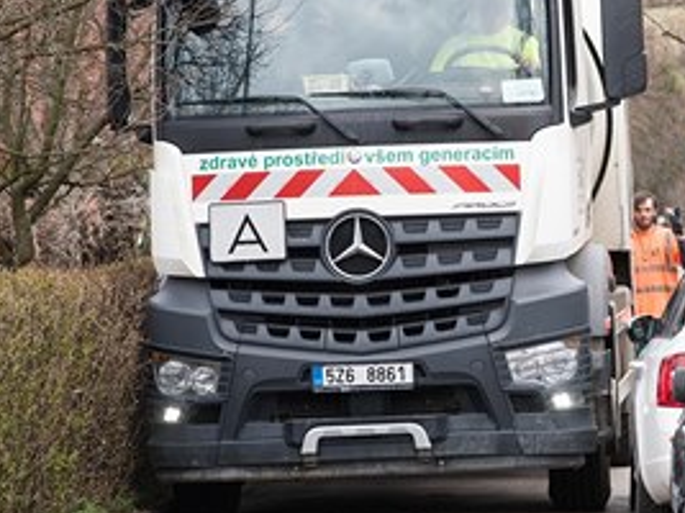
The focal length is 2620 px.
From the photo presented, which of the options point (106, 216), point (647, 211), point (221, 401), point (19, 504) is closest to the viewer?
point (19, 504)

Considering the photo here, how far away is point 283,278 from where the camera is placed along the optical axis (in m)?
15.3

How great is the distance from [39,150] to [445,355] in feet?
14.6

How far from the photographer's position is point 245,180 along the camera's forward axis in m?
15.3

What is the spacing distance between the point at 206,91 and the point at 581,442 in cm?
303

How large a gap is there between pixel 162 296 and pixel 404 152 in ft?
5.50

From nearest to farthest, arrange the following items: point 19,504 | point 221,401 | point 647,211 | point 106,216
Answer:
point 19,504, point 221,401, point 647,211, point 106,216

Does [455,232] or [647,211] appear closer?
[455,232]

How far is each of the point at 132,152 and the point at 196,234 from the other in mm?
4388

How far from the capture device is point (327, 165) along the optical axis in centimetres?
1524

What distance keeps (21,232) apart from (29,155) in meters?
1.17

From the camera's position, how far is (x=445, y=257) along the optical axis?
1527cm

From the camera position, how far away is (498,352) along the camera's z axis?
15117 mm

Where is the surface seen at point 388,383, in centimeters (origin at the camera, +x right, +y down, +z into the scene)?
(26, 73, 1506)

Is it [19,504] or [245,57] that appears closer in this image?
[19,504]

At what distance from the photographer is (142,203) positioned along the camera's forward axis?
1052 inches

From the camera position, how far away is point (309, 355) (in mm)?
15126

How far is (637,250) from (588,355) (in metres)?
7.42

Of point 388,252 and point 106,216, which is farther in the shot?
point 106,216

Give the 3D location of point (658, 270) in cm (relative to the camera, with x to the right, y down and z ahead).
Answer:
(273, 12, 2255)

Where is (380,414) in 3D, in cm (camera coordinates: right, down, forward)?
(22, 91, 1515)

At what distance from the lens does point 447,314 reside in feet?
50.0

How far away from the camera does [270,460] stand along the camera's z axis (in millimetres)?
15109
